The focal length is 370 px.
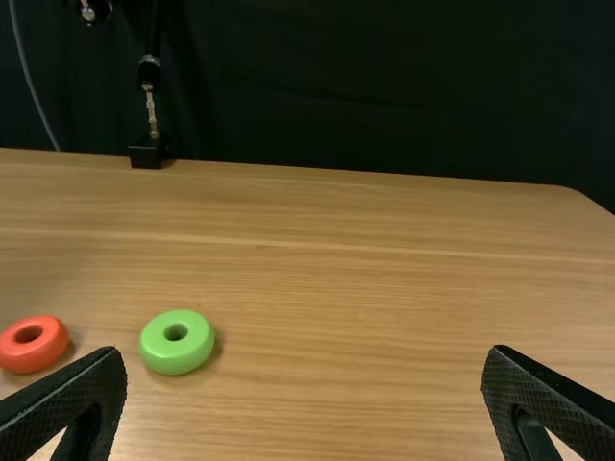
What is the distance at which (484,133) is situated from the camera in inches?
26.60

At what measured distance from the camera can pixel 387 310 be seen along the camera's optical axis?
33.9 cm

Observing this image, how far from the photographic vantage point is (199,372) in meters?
0.269

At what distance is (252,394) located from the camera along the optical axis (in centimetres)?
25.8

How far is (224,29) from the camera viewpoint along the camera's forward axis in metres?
0.606

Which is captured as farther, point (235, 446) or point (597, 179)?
point (597, 179)

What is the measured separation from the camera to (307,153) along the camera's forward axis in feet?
2.307

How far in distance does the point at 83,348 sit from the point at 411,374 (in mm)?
250

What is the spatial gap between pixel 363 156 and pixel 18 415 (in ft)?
2.243

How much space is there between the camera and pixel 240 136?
2.272 ft

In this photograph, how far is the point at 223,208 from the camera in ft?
1.569

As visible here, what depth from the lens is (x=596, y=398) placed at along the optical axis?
0.064m

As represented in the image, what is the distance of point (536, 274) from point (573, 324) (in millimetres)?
75

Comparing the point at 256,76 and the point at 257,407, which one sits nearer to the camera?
the point at 257,407

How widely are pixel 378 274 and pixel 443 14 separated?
1.516 ft

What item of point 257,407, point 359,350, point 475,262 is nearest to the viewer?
point 257,407

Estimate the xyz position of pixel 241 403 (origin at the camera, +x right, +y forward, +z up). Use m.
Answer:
(-0.040, 0.251, -0.116)

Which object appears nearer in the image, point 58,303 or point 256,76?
point 58,303

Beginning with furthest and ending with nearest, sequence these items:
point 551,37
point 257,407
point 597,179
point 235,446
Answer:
point 597,179, point 551,37, point 257,407, point 235,446

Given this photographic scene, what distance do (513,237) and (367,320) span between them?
265mm

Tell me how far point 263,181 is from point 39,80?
0.445 meters

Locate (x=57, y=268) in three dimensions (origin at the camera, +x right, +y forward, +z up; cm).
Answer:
(-23.6, 35.6, -3.5)

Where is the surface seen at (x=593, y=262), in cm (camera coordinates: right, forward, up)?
(34.3, 43.3, -3.6)
